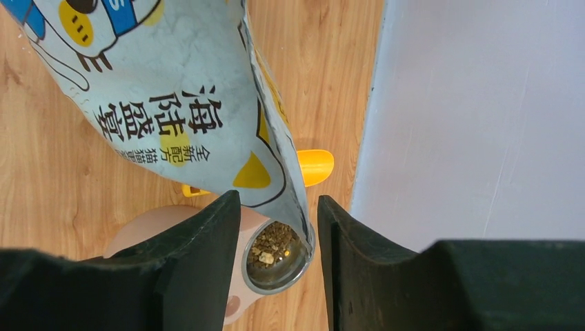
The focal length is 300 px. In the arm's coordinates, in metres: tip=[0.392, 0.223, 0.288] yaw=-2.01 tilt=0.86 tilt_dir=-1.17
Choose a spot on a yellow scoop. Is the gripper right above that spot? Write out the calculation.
Yellow scoop: at (315, 158)
Spot straight below the gripper: (274, 197)
Error right in the image: about 0.212 m
Error up in the image: about -0.056 m, after correcting for the viewing angle (in raw pixels, the point is above the landing spot)
Image right, in the arm's axes = (cos(yaw), sin(yaw)) = (cos(-2.01), sin(-2.01)) = (-0.425, -0.905)
Image up, in the arm's axes = (-sin(yaw), cos(yaw)) = (0.905, -0.425)
Move = error right * image right + error up * image up = 0.212 * (-0.425, -0.905) + (-0.056) * (0.905, -0.425) = (-0.141, -0.168) m
New position = tip + move = (0.392, 0.223) + (-0.141, -0.168) = (0.251, 0.055) m
Length of the move = sqrt((-0.141)^2 + (-0.168)^2) = 0.219 m
Lined up (within 0.02 m)? 0.219 >= 0.02, so no
